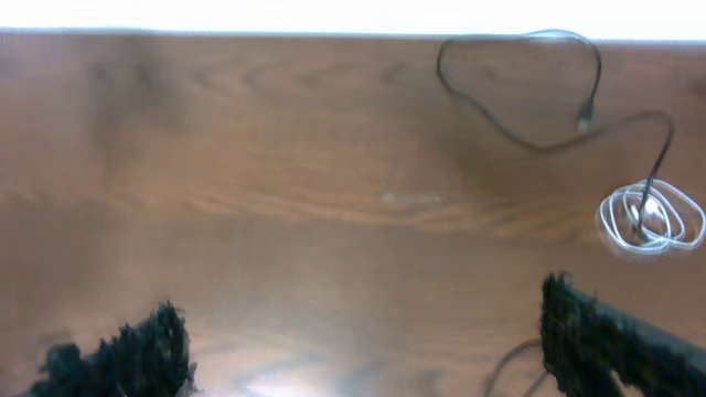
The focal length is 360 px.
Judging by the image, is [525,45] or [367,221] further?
[525,45]

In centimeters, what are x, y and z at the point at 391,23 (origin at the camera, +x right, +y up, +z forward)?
(7.2, 29.9, 61.6)

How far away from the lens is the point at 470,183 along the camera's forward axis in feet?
1.739

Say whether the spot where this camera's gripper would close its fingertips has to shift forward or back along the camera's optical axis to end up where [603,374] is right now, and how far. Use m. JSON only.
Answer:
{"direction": "back", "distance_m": 0.030}

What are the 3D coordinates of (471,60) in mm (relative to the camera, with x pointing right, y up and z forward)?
(207, 232, 605)

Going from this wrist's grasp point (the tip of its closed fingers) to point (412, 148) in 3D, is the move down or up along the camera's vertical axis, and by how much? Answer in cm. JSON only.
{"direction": "up", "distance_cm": 11.0}

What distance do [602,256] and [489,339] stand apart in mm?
194

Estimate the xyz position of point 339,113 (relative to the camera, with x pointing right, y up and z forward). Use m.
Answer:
(-0.017, 0.137, 0.588)

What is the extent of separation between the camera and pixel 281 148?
0.572 meters

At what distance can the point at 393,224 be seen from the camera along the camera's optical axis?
0.517 metres

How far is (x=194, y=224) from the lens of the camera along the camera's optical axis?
53.9 cm

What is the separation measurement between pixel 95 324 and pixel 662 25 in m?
0.968

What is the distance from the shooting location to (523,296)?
47.0cm

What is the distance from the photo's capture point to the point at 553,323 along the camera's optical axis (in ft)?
0.271

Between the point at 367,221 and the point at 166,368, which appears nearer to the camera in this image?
the point at 166,368

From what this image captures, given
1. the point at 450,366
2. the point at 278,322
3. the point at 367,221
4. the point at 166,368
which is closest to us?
the point at 166,368

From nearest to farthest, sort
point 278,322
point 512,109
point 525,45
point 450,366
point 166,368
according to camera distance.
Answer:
point 166,368 < point 450,366 < point 278,322 < point 512,109 < point 525,45

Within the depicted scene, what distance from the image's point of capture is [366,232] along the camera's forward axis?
1.693ft

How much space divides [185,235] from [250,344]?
0.189 m

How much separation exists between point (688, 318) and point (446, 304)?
30.0 cm

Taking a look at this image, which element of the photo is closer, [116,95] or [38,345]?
[38,345]

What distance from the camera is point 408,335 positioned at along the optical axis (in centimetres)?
46.5

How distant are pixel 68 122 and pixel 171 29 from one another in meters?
0.250

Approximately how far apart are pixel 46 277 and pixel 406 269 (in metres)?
0.530

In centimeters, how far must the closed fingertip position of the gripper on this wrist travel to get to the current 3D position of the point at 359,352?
40.4

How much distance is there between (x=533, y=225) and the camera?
1.647 ft

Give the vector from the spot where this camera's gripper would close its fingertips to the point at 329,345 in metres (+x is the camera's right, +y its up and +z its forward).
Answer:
(-0.026, -0.160, 0.373)
